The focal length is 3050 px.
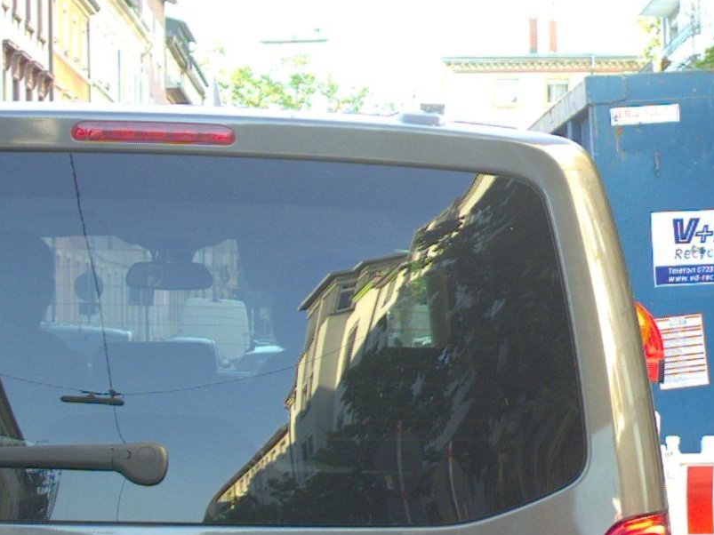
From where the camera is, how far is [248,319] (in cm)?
487

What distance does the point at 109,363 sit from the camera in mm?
4842

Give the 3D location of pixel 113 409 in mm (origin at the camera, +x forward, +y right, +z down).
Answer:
(4885, -388, 225)

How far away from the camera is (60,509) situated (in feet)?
15.7

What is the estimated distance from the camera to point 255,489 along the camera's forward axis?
489 cm

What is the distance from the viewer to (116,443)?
486cm

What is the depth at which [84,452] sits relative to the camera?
479cm

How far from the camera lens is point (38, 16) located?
6333 cm

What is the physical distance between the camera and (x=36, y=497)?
15.7 ft

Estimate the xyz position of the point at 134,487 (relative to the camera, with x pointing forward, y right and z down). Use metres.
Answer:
(4.79, -0.35, 0.34)

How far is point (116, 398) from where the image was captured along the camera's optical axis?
4.86 metres
